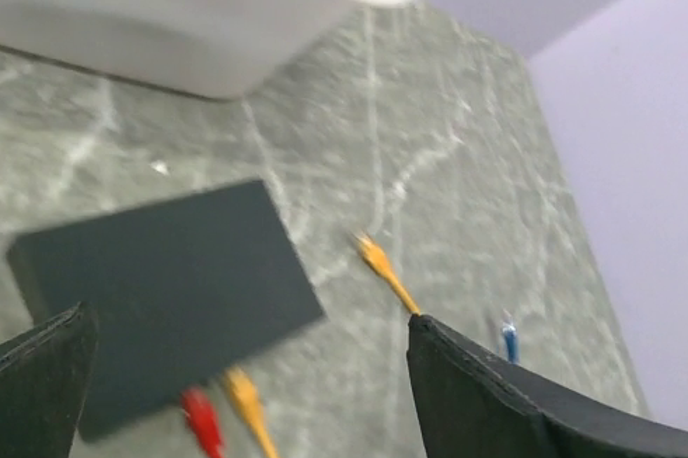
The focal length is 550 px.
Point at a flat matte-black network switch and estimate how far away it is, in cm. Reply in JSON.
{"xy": [170, 290], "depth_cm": 28.5}
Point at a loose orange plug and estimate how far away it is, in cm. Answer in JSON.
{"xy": [370, 252], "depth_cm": 41.6}
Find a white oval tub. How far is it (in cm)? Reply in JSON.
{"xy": [149, 3], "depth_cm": 27.0}
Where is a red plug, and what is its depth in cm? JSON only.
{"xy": [198, 412], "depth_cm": 28.0}
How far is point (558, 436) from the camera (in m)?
0.072
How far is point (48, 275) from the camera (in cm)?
24.9
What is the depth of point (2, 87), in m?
0.295
